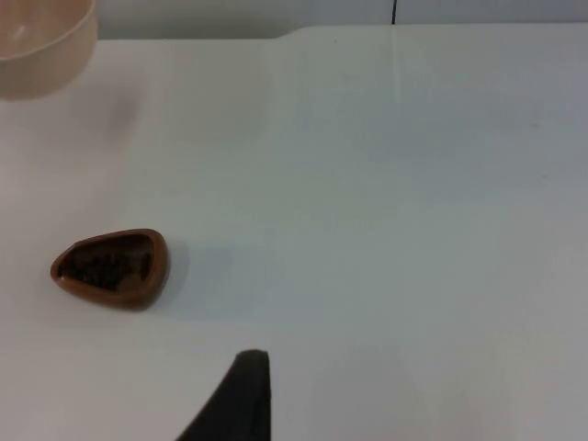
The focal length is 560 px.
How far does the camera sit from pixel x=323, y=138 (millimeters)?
588 millimeters
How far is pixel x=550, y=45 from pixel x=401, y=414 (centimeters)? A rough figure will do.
51 centimeters
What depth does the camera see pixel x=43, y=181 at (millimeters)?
560 millimeters
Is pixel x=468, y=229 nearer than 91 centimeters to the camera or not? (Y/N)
Y
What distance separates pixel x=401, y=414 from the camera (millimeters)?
395 millimeters
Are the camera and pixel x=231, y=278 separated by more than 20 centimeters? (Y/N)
Y
